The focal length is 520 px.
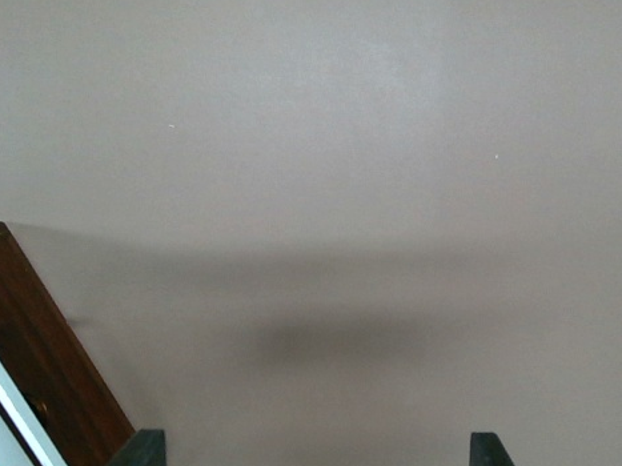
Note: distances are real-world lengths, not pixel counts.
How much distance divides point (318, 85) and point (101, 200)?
0.257m

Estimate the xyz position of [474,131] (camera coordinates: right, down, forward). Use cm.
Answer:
(17.0, -10.5, 52.5)

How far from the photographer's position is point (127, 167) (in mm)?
554

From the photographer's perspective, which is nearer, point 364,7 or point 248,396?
point 364,7

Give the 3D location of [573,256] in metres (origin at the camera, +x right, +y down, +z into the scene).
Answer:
(0.288, 0.025, 0.544)

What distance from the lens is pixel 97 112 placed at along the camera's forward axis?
545 millimetres

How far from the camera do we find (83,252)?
575 mm

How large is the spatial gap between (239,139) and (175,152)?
68 millimetres

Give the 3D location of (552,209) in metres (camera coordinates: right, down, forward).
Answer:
(0.259, -0.025, 0.536)

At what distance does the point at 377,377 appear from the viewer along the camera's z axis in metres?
0.585

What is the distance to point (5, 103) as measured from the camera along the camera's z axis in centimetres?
55.0

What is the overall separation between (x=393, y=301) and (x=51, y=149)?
0.393 m

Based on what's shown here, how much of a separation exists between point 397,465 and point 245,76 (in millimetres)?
474

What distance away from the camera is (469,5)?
50.3 centimetres

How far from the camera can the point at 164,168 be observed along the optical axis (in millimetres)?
552

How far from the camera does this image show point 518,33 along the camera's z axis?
504mm

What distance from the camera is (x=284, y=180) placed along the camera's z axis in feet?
1.795

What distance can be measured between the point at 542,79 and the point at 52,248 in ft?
1.787

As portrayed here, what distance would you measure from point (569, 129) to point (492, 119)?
8.2 cm

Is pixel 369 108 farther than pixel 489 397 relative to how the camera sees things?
No

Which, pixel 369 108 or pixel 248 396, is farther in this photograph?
pixel 248 396
